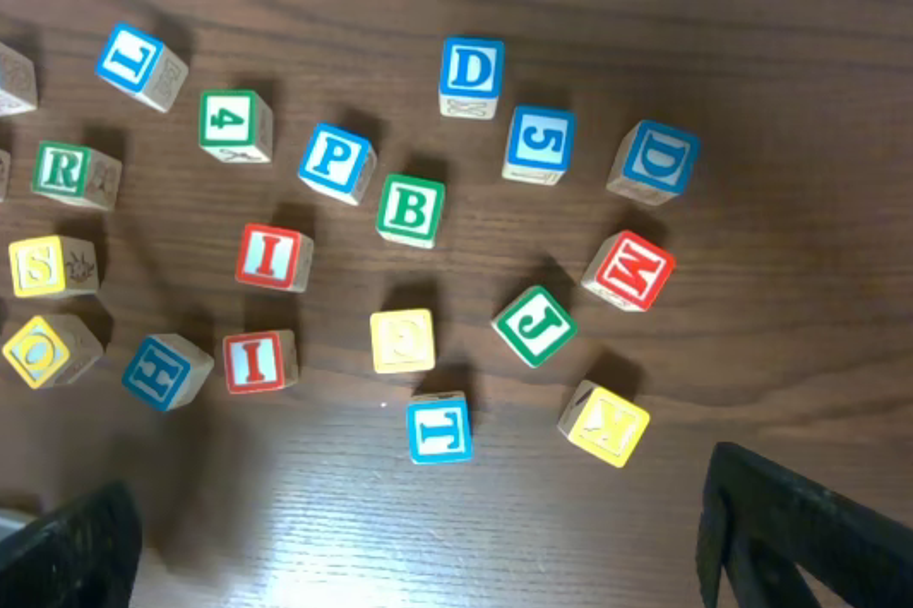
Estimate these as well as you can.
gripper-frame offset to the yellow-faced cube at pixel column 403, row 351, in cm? 0.2 left, 6.5 down, 17.2 forward
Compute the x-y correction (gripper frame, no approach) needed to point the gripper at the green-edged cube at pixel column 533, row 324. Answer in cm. 6.2 right, 5.1 down
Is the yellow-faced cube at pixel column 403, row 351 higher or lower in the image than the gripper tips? higher
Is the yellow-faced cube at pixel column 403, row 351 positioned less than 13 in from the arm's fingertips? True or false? true
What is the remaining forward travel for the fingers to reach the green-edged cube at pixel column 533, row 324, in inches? 6.8
